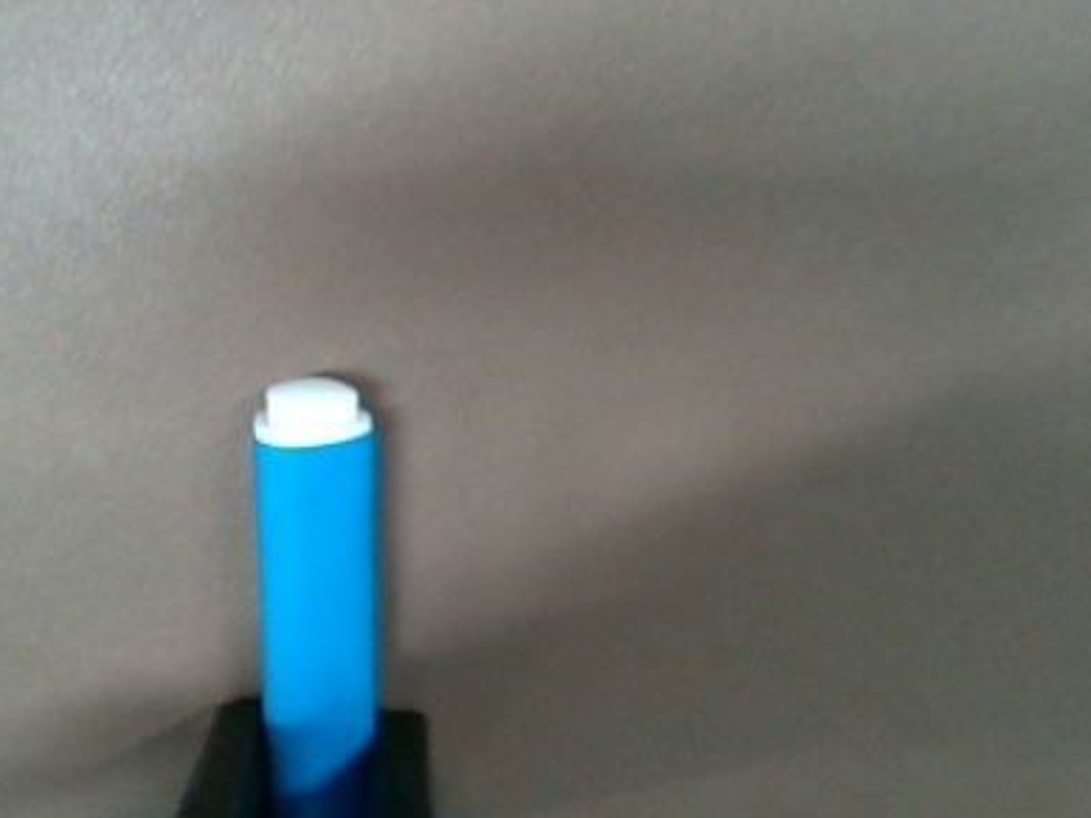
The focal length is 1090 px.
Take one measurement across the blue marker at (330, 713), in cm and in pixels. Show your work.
Physical size ≈ 1.5 cm
Opposite edges: (265, 715), (374, 712)
Apparent size = √((374 - 265)² + (715 - 712)²) = 109 px
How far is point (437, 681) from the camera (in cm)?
15.5
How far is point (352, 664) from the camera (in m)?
0.143
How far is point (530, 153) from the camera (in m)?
0.139
